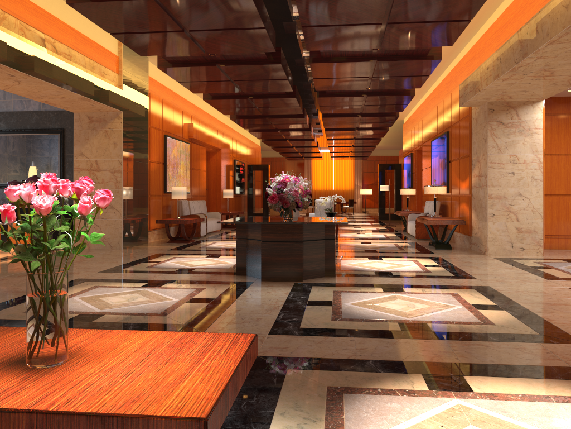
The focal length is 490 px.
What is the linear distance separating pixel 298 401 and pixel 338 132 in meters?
15.2

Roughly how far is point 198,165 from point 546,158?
378 inches

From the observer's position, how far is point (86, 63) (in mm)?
8610

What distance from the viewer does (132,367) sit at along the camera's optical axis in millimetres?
1508

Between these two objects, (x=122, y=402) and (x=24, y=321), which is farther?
(x=24, y=321)

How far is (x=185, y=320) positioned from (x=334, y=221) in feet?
8.18

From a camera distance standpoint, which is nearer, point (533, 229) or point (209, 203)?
point (533, 229)

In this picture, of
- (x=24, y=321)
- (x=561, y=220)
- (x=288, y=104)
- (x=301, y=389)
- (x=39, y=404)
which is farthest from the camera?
(x=288, y=104)

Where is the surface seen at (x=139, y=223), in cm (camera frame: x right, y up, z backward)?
(-314, -61, -1065)

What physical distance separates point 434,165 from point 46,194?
41.5 feet

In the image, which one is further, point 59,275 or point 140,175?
point 140,175

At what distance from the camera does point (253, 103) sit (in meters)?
12.0

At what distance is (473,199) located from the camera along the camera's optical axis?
972 cm

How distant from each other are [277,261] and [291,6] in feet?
14.4

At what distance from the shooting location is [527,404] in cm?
251

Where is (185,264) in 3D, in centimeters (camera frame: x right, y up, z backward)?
(-155, -108, -766)

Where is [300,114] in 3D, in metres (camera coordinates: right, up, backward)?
(0.42, 2.29, -14.11)

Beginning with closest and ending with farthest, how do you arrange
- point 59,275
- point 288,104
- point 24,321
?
1. point 59,275
2. point 24,321
3. point 288,104

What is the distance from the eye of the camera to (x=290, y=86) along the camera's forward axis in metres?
10.1

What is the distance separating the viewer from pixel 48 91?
7964 mm

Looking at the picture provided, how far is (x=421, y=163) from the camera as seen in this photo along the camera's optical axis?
1691 cm

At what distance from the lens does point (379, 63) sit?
829cm

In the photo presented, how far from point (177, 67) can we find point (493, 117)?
222 inches
